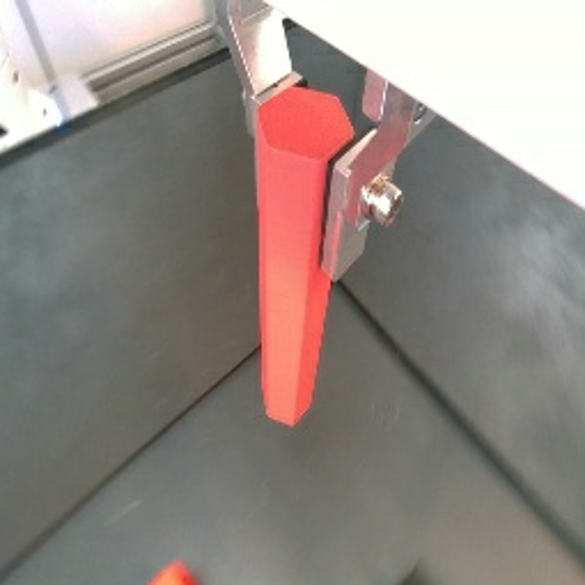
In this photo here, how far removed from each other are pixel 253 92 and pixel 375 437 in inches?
11.29

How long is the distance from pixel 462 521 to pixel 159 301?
1.006 ft

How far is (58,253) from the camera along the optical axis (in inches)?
11.33

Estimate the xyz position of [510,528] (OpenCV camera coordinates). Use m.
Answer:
(0.188, 0.153, 0.310)

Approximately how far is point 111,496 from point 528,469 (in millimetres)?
370

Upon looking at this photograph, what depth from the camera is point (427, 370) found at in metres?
0.36

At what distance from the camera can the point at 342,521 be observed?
12.19 inches

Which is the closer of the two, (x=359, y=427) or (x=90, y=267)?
(x=90, y=267)

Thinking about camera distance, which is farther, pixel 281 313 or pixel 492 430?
pixel 492 430

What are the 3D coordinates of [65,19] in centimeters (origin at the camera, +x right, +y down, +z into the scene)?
(-44.1, -39.8, 68.5)

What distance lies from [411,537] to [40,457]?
315 millimetres

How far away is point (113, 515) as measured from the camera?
0.31 m

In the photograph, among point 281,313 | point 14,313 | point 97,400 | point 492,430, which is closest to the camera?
point 281,313

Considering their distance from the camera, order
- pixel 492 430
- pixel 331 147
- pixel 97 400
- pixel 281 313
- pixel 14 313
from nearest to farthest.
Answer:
pixel 331 147, pixel 281 313, pixel 14 313, pixel 97 400, pixel 492 430

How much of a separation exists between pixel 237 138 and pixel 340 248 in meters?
0.26

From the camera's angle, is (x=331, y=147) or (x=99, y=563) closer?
(x=331, y=147)

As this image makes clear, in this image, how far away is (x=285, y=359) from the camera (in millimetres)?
184

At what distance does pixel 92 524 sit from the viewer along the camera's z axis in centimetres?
30.3

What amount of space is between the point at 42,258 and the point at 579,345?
44.6 centimetres

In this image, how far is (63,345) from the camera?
292mm

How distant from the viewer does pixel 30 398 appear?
28.3 cm

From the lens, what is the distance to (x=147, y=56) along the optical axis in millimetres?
705

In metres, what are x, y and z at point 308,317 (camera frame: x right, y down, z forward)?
(0.007, 0.009, 0.166)
